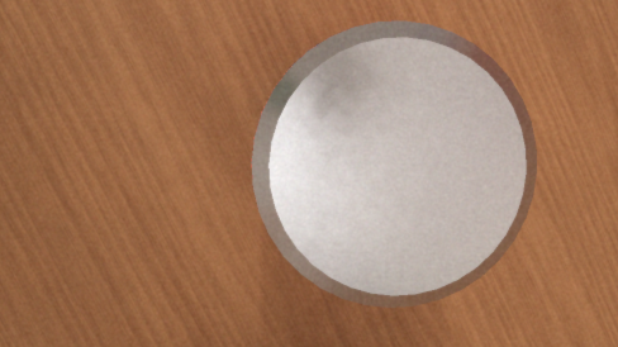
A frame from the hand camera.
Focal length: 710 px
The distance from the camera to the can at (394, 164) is 15.7 centimetres.
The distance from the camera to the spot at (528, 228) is 28.5 centimetres.
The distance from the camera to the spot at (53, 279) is 28.0 centimetres.
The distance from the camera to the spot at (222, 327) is 28.5 centimetres.
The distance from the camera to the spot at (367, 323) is 28.7 centimetres.
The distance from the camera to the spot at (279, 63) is 27.4 centimetres.
